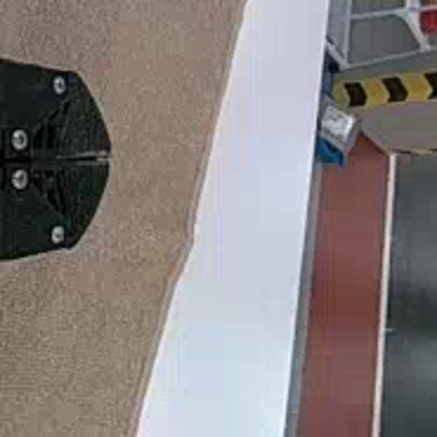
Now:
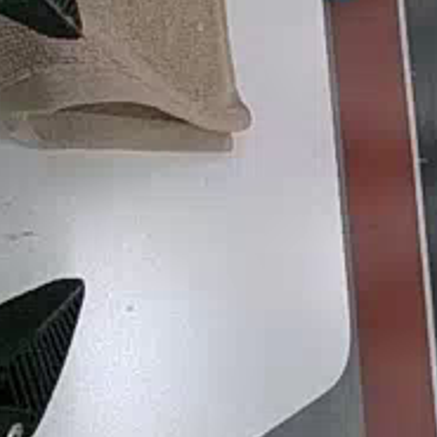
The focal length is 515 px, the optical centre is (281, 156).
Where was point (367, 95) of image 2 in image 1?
[343, 258]
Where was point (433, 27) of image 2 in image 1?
[419, 193]
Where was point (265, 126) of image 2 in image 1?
out of view
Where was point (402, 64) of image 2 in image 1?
[384, 229]
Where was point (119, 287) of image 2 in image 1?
out of view
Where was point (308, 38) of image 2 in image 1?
[271, 376]
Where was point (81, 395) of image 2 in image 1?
out of view
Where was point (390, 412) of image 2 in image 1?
out of view
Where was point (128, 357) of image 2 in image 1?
out of view
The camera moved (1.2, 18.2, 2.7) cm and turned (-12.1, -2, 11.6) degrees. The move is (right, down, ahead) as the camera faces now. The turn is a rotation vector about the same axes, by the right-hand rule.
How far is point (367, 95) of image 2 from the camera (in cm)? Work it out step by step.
Same point in image 1: (343, 258)
Lens distortion: small
With the camera's turn undone = (343, 258) rotated by (12.1, 2, -11.6) degrees = (368, 133)
Shift in y = 133 - 95 = 38 px
Pixels from centre = 133 - 156 = -23 px
Depth = (focal length * move down - pixels from centre * move ahead) / shift = (515 * 18.2 - (-23) * 2.7) / 38 = (9373 - (-62.1)) / 38 = 9435.1 / 38 = 248.3 cm
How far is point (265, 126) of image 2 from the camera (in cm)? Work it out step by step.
Same point in image 1: out of view, so can't triangulate
Estimated depth ~ 35.8 cm
